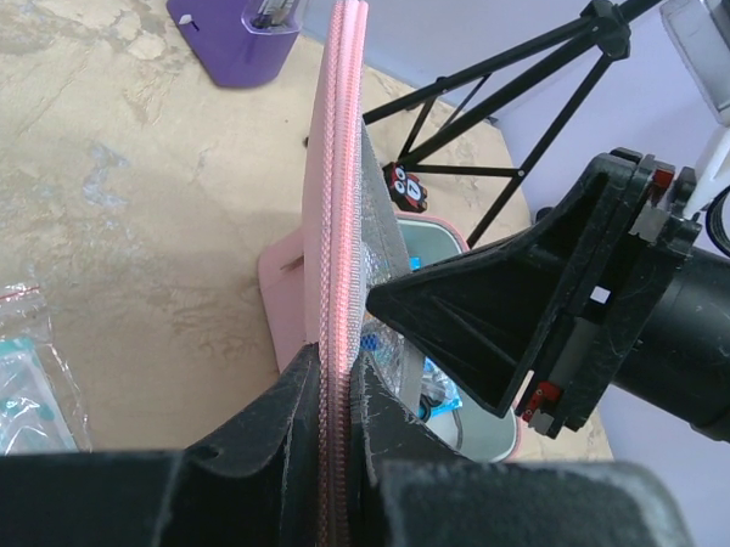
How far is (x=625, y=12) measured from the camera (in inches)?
17.38

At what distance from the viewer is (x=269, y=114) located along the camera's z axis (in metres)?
0.52

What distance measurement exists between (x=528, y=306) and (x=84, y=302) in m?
0.30

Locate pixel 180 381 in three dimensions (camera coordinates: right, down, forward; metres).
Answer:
(-0.137, 0.080, 0.350)

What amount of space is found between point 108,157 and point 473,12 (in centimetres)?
57.3

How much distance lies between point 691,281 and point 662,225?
1.16 inches

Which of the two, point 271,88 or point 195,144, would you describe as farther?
point 271,88

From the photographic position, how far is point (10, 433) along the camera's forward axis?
27.0 cm

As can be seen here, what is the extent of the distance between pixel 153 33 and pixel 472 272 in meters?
0.43

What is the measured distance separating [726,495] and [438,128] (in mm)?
713

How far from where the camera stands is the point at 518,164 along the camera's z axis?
96.2 centimetres

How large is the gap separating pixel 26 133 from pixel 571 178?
0.84 m

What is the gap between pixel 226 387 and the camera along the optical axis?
0.37 metres

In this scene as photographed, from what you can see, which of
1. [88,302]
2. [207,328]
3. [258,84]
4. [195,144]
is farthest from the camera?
[258,84]

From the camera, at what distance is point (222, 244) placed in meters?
0.42

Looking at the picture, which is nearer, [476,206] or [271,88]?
[271,88]

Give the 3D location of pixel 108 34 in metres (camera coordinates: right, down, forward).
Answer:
(-0.227, -0.212, 0.417)

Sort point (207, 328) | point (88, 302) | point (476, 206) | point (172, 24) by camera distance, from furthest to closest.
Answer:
point (476, 206) → point (172, 24) → point (207, 328) → point (88, 302)

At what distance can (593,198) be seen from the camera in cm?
14.9

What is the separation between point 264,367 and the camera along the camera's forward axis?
1.319 feet

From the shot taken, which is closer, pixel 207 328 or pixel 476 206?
pixel 207 328

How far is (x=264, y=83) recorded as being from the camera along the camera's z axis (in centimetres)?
52.4

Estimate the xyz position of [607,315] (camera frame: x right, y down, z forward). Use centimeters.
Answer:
(7.7, 1.3, 14.9)
